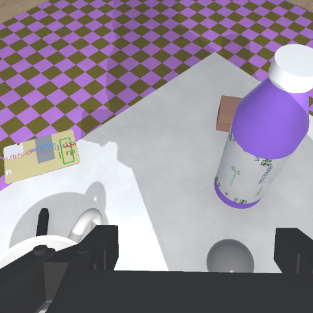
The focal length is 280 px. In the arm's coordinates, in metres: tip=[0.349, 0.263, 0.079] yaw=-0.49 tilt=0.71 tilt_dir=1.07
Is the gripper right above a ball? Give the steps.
Ball: at (229, 257)
Going straight down, the gripper lands at: (182, 287)
Offset right in the image ≈ 0.039 m
Offset up in the image ≈ 0.018 m
Image right, in the arm's axes = (cos(yaw), sin(yaw)) = (cos(-0.49), sin(-0.49)) = (0.882, -0.471)
Image up, in the arm's axes = (-sin(yaw), cos(yaw)) = (0.471, 0.882)
Move = offset right × image right + offset up × image up = 0.039 × (0.882, -0.471) + 0.018 × (0.471, 0.882) = (0.043, -0.002) m
Goal = tip + move = (0.349, 0.263) + (0.043, -0.002) = (0.392, 0.261) m
Distance to move = √(0.043² + (-0.002)²) = 0.043 m
Lined up (within 0.02 m)? 0.043 ≥ 0.02, so no
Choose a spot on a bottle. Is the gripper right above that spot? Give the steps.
Bottle: at (268, 126)
Going straight down, the gripper lands at: (182, 287)
Offset right in the image ≈ 0.055 m
Offset up in the image ≈ 0.088 m
Image right, in the arm's axes = (cos(yaw), sin(yaw)) = (cos(-0.49), sin(-0.49)) = (0.882, -0.471)
Image up, in the arm's axes = (-sin(yaw), cos(yaw)) = (0.471, 0.882)
Move = offset right × image right + offset up × image up = 0.055 × (0.882, -0.471) + 0.088 × (0.471, 0.882) = (0.090, 0.052) m
Goal = tip + move = (0.349, 0.263) + (0.090, 0.052) = (0.439, 0.315) m
Distance to move = √(0.090² + 0.052²) = 0.104 m
Lined up (within 0.02 m)? 0.104 ≥ 0.02, so no
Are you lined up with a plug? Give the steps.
Plug: at (42, 222)
Going straight down, the gripper lands at: (182, 287)
Offset right in the image ≈ -0.143 m
Offset up in the image ≈ 0.056 m
Image right, in the arm's axes = (cos(yaw), sin(yaw)) = (cos(-0.49), sin(-0.49)) = (0.882, -0.471)
Image up, in the arm's axes = (-sin(yaw), cos(yaw)) = (0.471, 0.882)
Move = offset right × image right + offset up × image up = -0.143 × (0.882, -0.471) + 0.056 × (0.471, 0.882) = (-0.100, 0.117) m
Goal = tip + move = (0.349, 0.263) + (-0.100, 0.117) = (0.249, 0.380) m
Distance to move = √((-0.100)² + 0.117²) = 0.154 m
Lined up (within 0.02 m)? 0.154 ≥ 0.02, so no
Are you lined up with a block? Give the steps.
Block: at (226, 112)
Going straight down, the gripper lands at: (182, 287)
Offset right in the image ≈ 0.053 m
Offset up in the image ≈ 0.189 m
Image right, in the arm's axes = (cos(yaw), sin(yaw)) = (cos(-0.49), sin(-0.49)) = (0.882, -0.471)
Image up, in the arm's axes = (-sin(yaw), cos(yaw)) = (0.471, 0.882)
Move = offset right × image right + offset up × image up = 0.053 × (0.882, -0.471) + 0.189 × (0.471, 0.882) = (0.136, 0.142) m
Goal = tip + move = (0.349, 0.263) + (0.136, 0.142) = (0.485, 0.405) m
Distance to move = √(0.136² + 0.142²) = 0.197 m
Lined up (within 0.02 m)? 0.197 ≥ 0.02, so no
